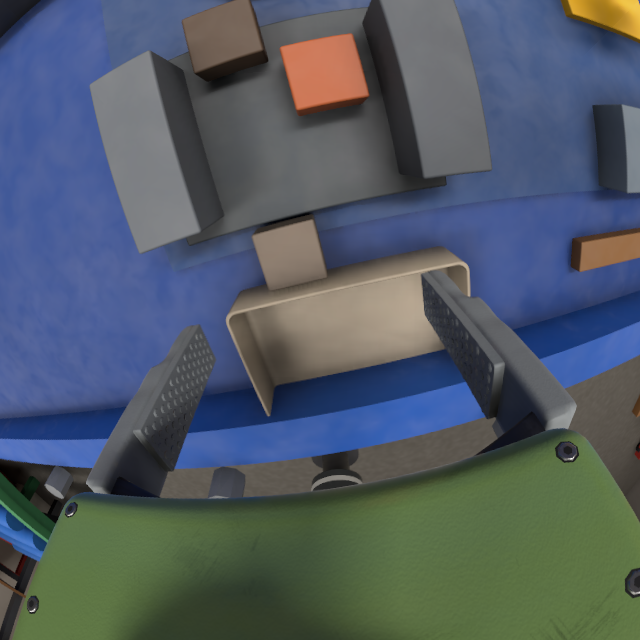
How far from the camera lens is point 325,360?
0.325 m

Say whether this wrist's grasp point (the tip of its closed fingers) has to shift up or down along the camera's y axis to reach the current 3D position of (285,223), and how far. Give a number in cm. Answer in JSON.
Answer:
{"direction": "up", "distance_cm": 7.6}

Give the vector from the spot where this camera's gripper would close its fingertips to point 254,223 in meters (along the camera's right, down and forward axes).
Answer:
(-0.048, -0.076, 0.095)

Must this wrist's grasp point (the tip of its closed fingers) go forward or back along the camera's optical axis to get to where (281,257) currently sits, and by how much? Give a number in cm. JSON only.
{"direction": "forward", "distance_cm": 9.9}

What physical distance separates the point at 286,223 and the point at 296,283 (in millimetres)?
49

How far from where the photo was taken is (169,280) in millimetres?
282

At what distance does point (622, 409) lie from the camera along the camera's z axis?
5.699ft

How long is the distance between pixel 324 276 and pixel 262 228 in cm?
6.4

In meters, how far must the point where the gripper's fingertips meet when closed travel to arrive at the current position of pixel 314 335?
0.166

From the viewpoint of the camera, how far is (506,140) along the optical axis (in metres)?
0.218

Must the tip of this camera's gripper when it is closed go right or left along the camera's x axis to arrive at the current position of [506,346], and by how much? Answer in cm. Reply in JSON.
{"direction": "right", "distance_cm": 5.6}

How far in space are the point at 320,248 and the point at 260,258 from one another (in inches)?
1.88

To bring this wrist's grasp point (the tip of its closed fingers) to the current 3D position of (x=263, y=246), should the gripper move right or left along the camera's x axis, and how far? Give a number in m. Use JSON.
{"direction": "left", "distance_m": 0.040}

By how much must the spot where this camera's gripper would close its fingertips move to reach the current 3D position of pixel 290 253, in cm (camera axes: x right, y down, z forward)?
(-1.9, -5.2, 9.8)

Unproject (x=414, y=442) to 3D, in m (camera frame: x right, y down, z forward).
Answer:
(0.532, 0.690, 1.655)

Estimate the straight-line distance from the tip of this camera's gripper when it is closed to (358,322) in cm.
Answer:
16.4

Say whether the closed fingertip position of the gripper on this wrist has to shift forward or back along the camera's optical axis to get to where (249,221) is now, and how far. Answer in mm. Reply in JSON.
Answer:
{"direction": "forward", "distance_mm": 94}

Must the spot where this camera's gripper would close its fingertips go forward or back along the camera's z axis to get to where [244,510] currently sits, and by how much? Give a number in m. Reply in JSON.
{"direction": "back", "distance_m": 0.102}

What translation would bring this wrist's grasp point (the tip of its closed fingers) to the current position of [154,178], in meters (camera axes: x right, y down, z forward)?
(-0.098, -0.087, 0.020)

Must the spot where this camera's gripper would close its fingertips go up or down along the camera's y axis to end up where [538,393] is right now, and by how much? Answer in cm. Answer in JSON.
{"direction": "down", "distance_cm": 1.7}
